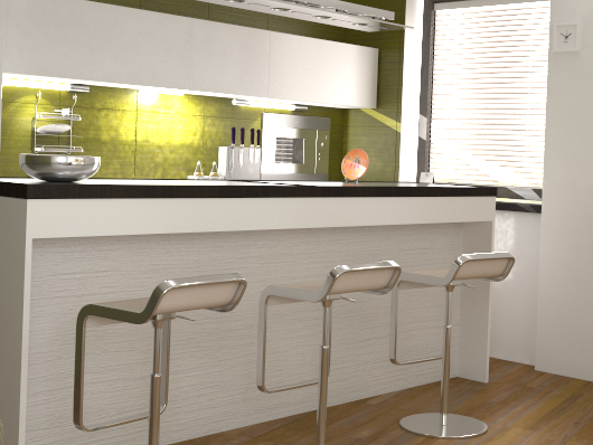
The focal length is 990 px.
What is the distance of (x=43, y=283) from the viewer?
3918mm

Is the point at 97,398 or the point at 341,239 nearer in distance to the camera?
the point at 97,398

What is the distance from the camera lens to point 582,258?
230 inches

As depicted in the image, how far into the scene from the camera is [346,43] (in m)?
7.32

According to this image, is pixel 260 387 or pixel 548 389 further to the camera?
pixel 548 389

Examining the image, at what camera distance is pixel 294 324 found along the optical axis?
489cm

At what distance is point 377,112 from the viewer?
23.4ft

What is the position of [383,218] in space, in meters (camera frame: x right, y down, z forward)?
(0.44, -0.02, 4.98)

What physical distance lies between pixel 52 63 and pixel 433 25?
2.87 m

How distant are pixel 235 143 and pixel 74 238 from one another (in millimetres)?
2759

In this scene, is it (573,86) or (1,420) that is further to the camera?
(573,86)

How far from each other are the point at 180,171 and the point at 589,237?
8.41ft

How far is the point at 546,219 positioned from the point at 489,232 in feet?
1.79

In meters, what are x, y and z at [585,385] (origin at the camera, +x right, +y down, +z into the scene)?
(1.68, 0.95, 5.73)

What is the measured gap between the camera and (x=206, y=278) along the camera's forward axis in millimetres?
3378

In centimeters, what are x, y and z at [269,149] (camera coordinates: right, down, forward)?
(-19, -51, 685)

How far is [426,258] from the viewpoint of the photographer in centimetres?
558

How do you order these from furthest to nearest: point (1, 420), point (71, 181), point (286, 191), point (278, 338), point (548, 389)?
point (548, 389), point (278, 338), point (286, 191), point (71, 181), point (1, 420)

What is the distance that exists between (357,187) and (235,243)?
2.22 feet

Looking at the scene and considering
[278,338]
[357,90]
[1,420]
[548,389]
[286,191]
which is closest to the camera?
[1,420]

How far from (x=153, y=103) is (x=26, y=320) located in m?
2.74

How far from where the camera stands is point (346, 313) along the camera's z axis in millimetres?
5144

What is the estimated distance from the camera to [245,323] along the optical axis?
4.66 m
